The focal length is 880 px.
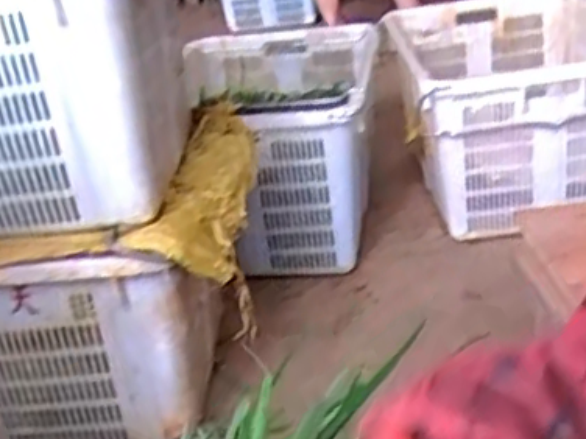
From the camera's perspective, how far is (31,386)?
1173 millimetres

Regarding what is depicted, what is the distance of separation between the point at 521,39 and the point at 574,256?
1126 mm

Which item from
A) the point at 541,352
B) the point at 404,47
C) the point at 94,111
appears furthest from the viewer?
the point at 404,47

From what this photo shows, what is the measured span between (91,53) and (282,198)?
0.608 m

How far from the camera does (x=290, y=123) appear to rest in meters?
1.509

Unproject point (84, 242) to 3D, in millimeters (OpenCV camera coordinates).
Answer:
(-255, 28, 1071)

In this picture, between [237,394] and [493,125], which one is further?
[493,125]

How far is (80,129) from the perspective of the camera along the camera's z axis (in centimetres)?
104.1

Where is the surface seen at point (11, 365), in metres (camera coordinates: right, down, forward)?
(-0.374, 0.194, 1.156)

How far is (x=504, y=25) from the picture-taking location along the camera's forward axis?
203.3cm

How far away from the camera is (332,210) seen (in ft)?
5.135

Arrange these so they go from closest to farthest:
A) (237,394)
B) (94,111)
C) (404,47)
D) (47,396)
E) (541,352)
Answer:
1. (541,352)
2. (94,111)
3. (47,396)
4. (237,394)
5. (404,47)

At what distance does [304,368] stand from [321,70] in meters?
0.889

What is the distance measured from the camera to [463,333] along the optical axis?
4.686 ft

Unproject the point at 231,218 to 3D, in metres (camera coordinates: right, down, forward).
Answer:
(-0.085, -0.001, 1.206)

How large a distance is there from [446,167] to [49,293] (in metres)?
0.824

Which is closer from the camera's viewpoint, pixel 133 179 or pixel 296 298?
pixel 133 179

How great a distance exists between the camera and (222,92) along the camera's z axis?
205.2cm

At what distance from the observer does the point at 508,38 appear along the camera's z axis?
2.025 m

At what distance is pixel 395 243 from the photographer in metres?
1.742

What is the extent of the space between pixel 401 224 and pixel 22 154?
3.073 feet

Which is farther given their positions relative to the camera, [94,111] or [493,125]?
[493,125]

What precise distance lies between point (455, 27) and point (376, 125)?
0.998 feet
